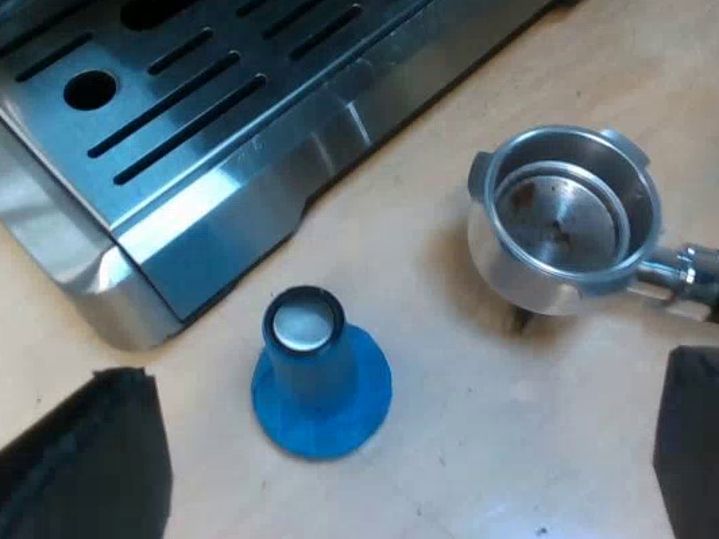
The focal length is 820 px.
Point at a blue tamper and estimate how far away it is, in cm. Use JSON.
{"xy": [320, 387], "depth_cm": 25.7}
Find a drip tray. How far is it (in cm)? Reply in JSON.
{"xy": [207, 74], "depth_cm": 30.8}
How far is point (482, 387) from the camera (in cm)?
30.3
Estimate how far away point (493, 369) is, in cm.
30.6
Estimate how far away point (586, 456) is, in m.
0.290
